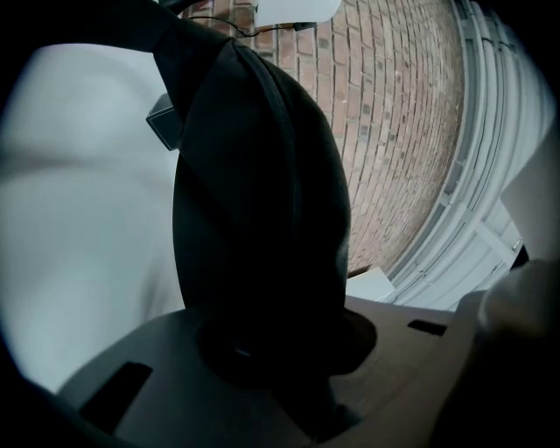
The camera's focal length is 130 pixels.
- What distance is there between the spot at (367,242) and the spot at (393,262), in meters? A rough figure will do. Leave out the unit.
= 1.01
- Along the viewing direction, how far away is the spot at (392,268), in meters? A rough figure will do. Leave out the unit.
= 1.45
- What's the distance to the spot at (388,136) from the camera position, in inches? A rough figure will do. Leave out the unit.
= 16
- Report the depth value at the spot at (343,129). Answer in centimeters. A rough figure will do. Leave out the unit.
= 37
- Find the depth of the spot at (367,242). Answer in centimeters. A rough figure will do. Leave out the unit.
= 84
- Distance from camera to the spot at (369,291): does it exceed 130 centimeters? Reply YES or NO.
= NO
